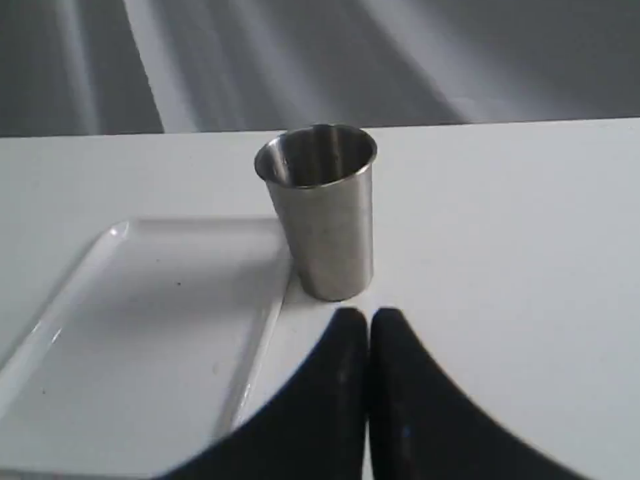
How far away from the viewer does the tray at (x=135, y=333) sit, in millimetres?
The range from the camera to the tray at (x=135, y=333) is 491 millimetres.
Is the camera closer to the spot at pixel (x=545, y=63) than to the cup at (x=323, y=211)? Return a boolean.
false
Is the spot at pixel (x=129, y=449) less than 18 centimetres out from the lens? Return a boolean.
false
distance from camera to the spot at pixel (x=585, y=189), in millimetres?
The range from the camera to the spot at pixel (x=585, y=189) is 564 millimetres.
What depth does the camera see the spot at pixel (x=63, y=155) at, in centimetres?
The estimated depth of the spot at pixel (x=63, y=155) from the camera is 74.5 centimetres.
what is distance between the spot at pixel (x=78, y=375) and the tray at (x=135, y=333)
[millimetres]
From the spot at pixel (x=78, y=375) to the tray at (x=135, y=333) it is 50 millimetres.
